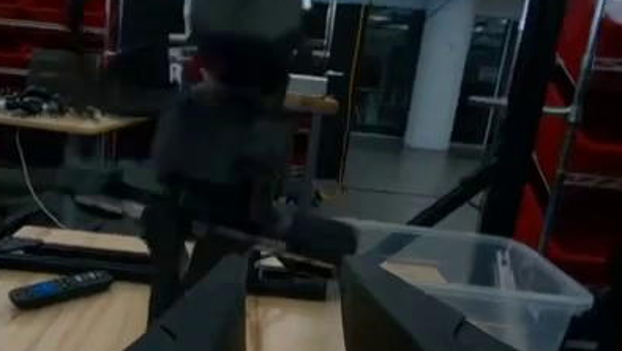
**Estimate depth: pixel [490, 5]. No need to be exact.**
5.3 metres, roughly.

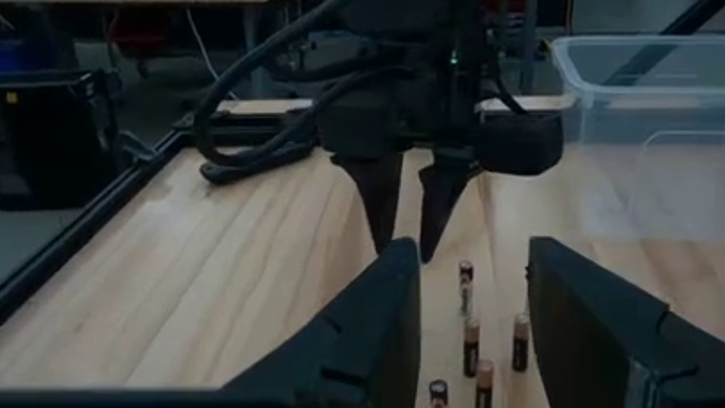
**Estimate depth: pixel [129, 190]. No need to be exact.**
0.7 metres, roughly.

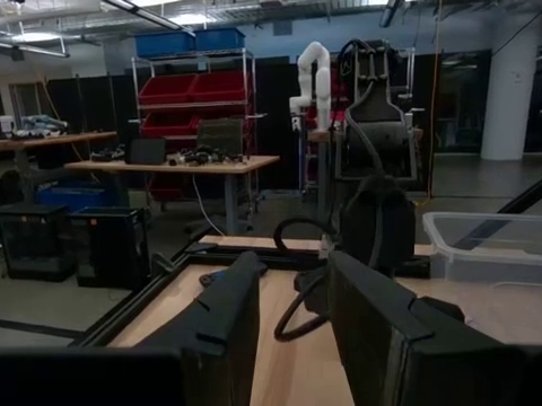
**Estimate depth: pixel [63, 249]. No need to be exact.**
2.6 metres, roughly.

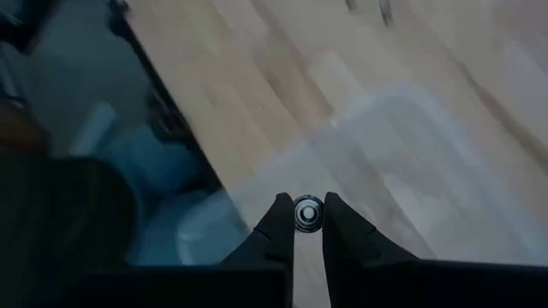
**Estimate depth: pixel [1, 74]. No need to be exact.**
1.4 metres, roughly.

